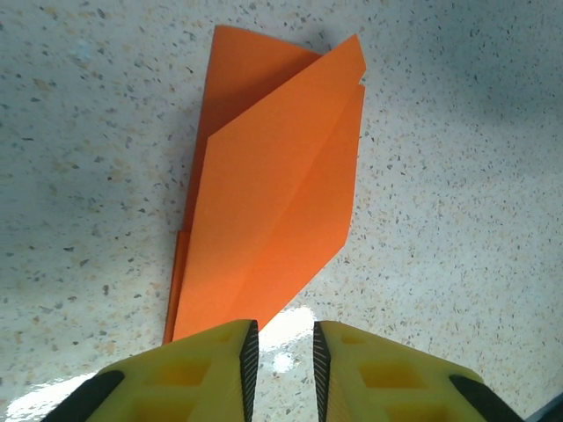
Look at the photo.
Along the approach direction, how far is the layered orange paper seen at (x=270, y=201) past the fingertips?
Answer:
8 cm
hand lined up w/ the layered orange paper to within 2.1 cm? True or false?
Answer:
true
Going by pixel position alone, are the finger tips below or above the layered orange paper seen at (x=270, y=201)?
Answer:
below
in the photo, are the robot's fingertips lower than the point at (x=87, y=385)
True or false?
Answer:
false
